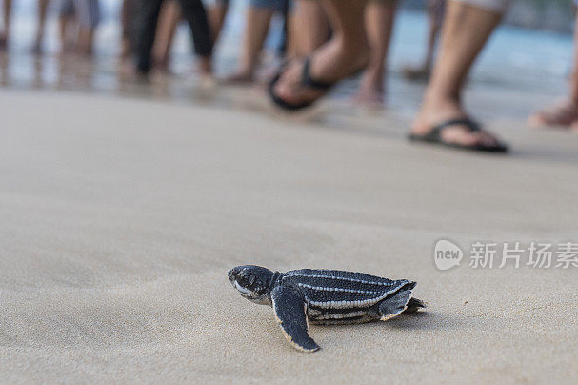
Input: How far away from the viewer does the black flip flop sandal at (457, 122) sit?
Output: Approximately 2.81 metres
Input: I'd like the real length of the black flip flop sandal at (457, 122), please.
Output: Approximately 0.25 metres
